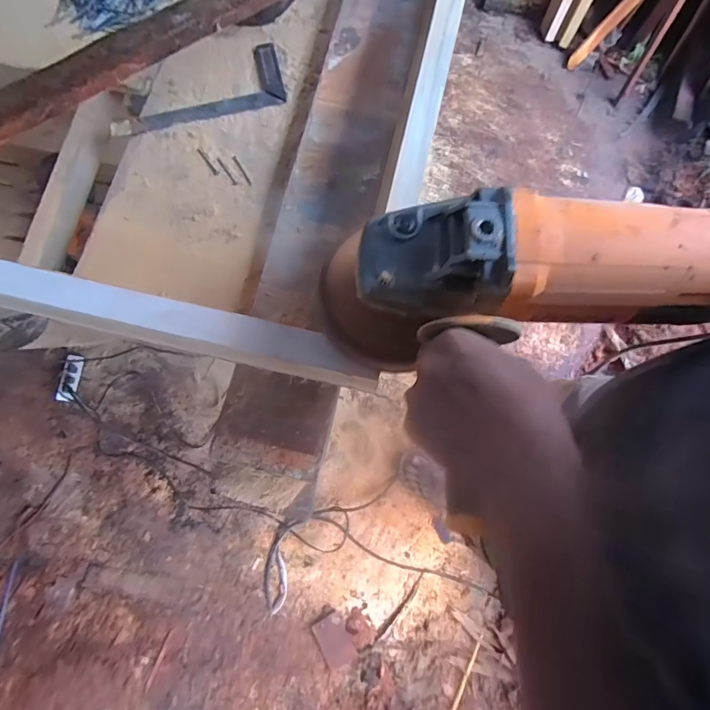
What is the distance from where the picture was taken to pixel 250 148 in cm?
58.1

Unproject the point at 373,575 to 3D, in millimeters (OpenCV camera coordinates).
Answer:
(55, 646, 1217)

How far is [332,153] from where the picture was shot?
0.543 meters

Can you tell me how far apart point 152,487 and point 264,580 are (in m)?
0.432

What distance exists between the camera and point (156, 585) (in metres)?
1.221

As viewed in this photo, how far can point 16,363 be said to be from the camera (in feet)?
4.514

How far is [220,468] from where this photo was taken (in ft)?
1.541

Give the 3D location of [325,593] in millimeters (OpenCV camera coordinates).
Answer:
(-87, 689, 1204)

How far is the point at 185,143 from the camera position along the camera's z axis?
1.906 ft

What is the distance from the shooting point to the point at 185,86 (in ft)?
1.987

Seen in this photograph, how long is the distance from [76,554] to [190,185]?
3.859 feet

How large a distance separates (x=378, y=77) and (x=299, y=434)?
488 mm

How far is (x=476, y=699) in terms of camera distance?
110.5 centimetres

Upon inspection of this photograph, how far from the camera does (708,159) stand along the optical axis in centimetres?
150.5

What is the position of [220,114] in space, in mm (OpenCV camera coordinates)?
(-192, -342, 593)

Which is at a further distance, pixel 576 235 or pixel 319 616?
pixel 319 616

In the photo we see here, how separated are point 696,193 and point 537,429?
1.714m

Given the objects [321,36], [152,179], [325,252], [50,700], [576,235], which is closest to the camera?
[576,235]

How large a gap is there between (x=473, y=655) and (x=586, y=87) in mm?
1966

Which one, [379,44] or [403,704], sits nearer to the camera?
[379,44]

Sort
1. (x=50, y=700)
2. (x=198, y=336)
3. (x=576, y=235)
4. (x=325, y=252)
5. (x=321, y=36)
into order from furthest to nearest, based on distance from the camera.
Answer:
(x=50, y=700) → (x=321, y=36) → (x=325, y=252) → (x=198, y=336) → (x=576, y=235)

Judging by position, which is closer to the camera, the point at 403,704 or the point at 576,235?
the point at 576,235

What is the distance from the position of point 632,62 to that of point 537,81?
0.370 metres
